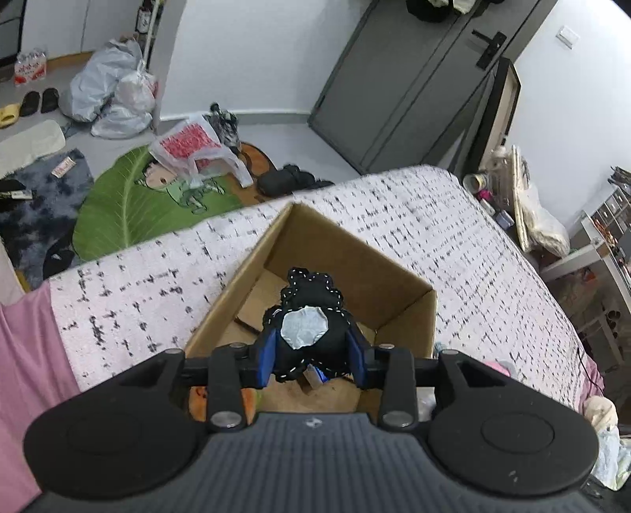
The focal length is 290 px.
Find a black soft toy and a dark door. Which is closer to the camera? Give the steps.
Black soft toy: at (310, 315), depth ≈ 13.9 cm
Dark door: at (398, 79), depth ≈ 116.2 cm
Compare the depths: 13.9 < 116.2
Closer to the camera: black soft toy
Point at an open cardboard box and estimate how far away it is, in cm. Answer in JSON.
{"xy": [355, 252], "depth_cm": 25.7}
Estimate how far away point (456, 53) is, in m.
0.919
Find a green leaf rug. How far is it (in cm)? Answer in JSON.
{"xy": [130, 201], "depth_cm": 80.0}
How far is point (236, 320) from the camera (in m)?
0.255
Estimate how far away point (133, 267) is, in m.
0.233
